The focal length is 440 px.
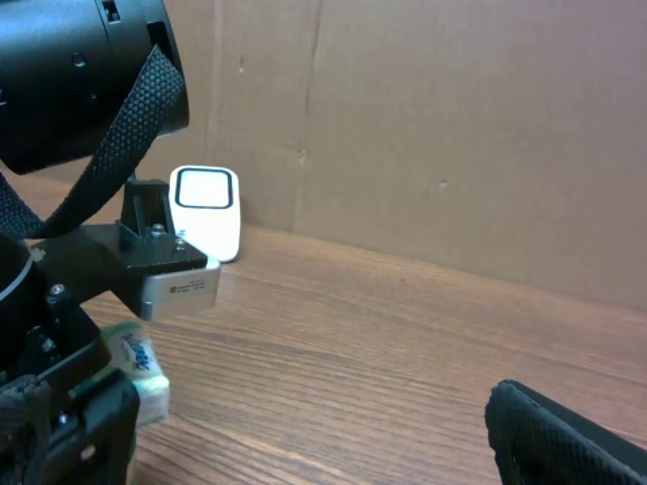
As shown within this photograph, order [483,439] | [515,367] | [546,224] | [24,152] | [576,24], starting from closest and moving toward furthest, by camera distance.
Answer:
[24,152]
[483,439]
[515,367]
[576,24]
[546,224]

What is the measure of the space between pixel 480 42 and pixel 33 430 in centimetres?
56.5

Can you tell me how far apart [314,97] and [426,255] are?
0.265 m

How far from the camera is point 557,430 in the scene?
77mm

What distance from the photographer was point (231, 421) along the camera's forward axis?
32.0cm

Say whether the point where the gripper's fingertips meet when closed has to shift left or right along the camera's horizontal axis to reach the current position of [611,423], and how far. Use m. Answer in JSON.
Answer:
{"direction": "right", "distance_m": 0.249}

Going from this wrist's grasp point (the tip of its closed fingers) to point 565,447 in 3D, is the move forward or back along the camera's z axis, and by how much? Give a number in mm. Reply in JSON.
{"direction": "back", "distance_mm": 19}

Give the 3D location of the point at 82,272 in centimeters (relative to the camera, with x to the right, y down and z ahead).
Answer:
(-10.0, 1.3, 17.1)

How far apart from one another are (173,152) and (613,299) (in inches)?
25.25

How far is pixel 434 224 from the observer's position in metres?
0.609

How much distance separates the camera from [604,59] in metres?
0.501

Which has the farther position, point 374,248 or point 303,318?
point 374,248

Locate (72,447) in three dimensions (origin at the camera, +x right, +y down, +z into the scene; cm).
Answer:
(-8.6, 7.1, 14.1)

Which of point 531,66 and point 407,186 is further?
point 407,186

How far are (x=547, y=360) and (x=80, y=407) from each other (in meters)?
0.441

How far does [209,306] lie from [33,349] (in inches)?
2.95

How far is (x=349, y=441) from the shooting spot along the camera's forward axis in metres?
0.324

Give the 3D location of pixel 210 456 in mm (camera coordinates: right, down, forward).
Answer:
(-77, 145, 290)

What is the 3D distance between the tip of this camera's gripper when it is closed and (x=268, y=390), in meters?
0.277

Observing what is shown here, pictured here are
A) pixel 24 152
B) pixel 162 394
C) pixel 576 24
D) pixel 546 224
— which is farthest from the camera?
pixel 546 224

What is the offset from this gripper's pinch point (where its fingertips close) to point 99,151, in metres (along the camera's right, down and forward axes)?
(-0.058, -0.062, 0.031)

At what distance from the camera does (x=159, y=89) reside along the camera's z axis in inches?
4.88

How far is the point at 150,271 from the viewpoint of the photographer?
6.95 inches

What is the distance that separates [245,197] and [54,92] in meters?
0.548

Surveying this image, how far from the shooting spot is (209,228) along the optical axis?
51.4 cm

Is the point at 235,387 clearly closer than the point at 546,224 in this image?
Yes

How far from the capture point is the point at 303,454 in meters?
0.305
